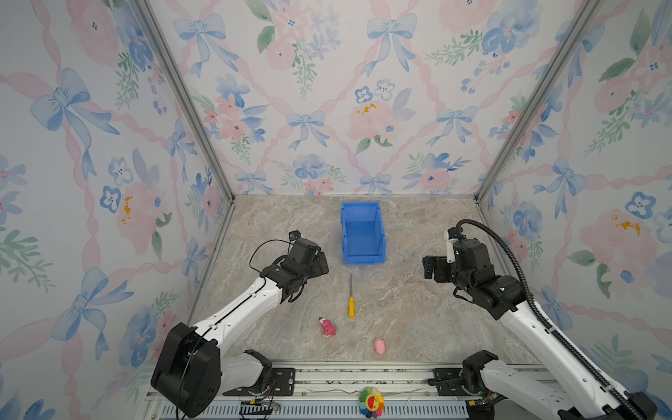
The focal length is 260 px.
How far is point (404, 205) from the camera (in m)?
1.194
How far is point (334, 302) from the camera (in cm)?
91.0
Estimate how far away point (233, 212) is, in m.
1.174
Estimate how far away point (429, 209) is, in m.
1.177
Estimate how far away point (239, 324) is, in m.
0.477
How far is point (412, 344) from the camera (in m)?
0.825
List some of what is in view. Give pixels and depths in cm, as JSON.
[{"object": "blue plastic bin", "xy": [356, 222], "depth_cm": 112.7}, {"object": "pink pig toy", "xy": [379, 344], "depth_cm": 80.8}, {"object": "pink strawberry toy", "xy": [328, 329], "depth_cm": 81.8}]
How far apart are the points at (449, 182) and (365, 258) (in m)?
0.578
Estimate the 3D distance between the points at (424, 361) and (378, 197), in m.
0.697
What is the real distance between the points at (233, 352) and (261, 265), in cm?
30.7
